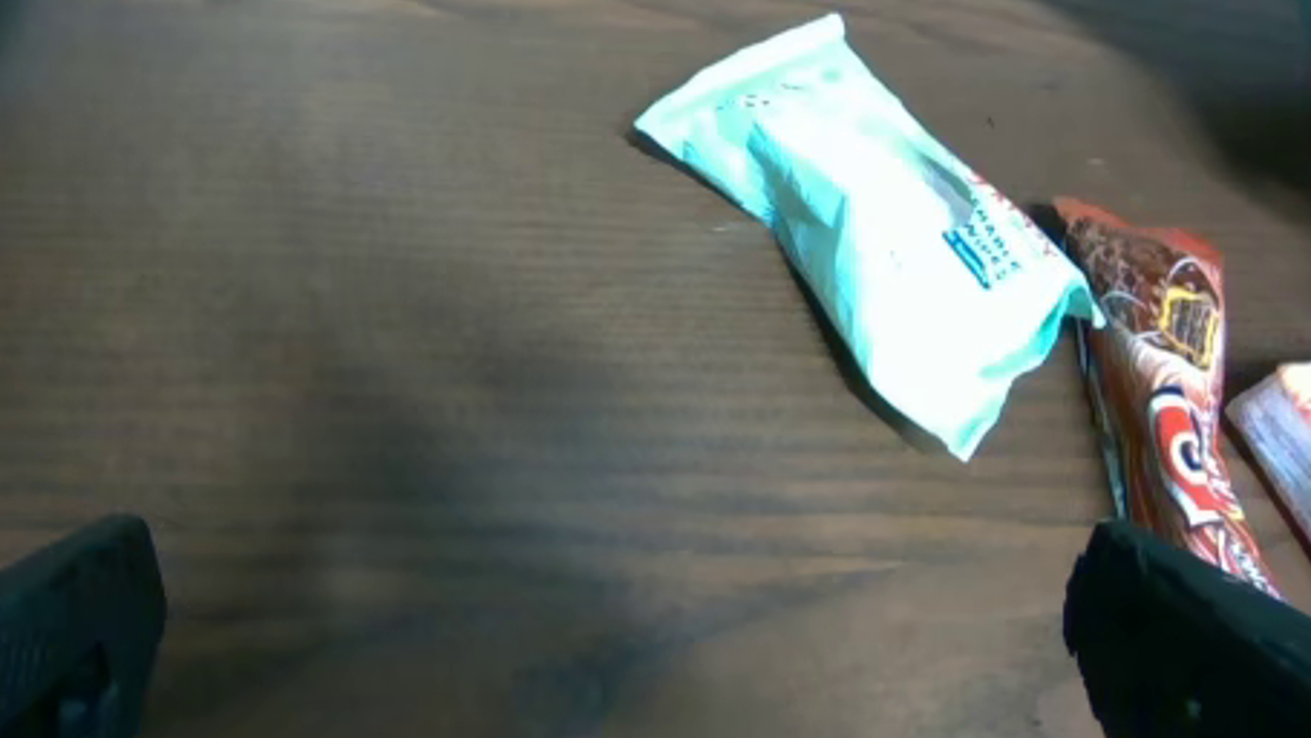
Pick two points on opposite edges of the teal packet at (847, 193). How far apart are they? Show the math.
Actual size: about 11.7 cm
Opposite edges: (723, 62), (1018, 374)
Size in pixels = sqrt((1018 - 723)^2 + (374 - 62)^2) = 429 px
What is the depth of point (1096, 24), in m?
0.365
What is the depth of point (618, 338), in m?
0.238
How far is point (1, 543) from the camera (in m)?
0.182
